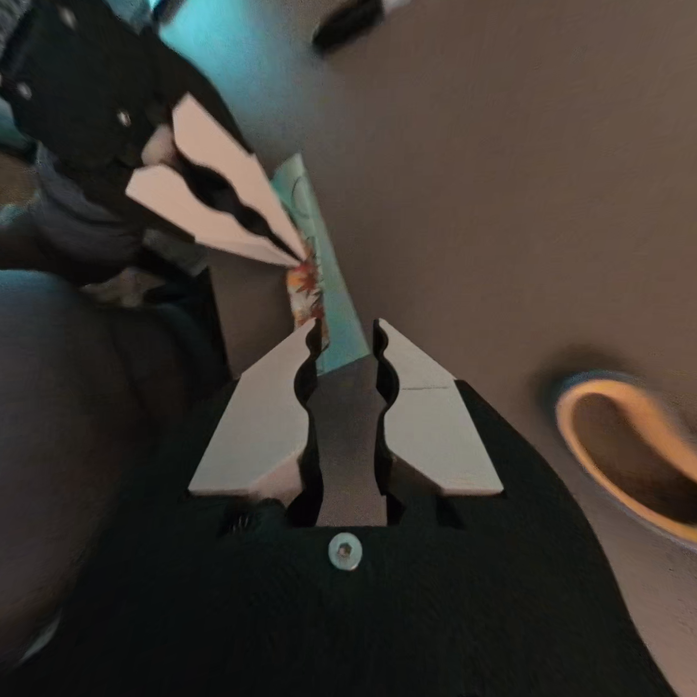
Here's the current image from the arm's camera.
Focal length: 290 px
Out of the point at (310, 53) and the point at (362, 505), the one further from the camera is the point at (310, 53).
A straight line from the point at (310, 53) to the point at (362, 505) would be 12 inches long.
Of the point at (414, 335) and the point at (583, 323), the camera is farther from the point at (414, 335).
The point at (592, 211) is at a depth of 5 inches.
The distance of the point at (414, 335) from the point at (363, 288) is about 2 inches.
The straight-line distance between the point at (214, 346) and the point at (592, 211) is 15 inches.
